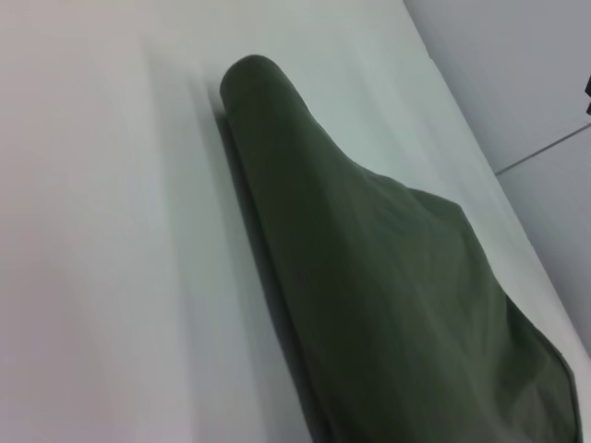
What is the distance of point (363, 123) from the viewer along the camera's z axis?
447mm

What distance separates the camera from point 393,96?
568 mm

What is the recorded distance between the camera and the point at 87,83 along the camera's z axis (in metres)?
0.207

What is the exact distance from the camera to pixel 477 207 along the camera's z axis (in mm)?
635

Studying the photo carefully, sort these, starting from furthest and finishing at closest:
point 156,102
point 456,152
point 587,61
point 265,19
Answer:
point 587,61, point 456,152, point 265,19, point 156,102

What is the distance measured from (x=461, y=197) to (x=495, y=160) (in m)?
0.313

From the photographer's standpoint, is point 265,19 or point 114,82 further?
point 265,19

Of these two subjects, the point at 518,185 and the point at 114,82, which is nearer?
the point at 114,82

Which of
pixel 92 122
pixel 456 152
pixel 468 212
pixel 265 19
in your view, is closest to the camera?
pixel 92 122

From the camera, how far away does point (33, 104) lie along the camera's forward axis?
0.182 meters

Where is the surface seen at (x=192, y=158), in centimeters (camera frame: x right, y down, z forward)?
(-4.1, -2.8, 23.7)

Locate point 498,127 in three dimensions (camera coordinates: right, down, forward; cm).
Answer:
(31.8, -14.9, 86.6)

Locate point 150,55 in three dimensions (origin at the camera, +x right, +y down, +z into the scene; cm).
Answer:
(-6.0, -7.4, 24.6)

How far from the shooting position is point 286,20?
0.412 metres

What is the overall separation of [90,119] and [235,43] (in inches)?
5.70

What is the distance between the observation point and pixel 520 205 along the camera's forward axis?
850 millimetres

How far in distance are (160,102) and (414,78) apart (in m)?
0.517

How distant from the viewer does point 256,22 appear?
361 mm

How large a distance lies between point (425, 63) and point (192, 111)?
2.052 feet

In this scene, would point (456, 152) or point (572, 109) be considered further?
point (572, 109)

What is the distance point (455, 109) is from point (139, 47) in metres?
0.667

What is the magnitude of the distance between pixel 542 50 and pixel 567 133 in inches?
5.06

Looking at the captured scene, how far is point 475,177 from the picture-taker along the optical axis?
0.703 m
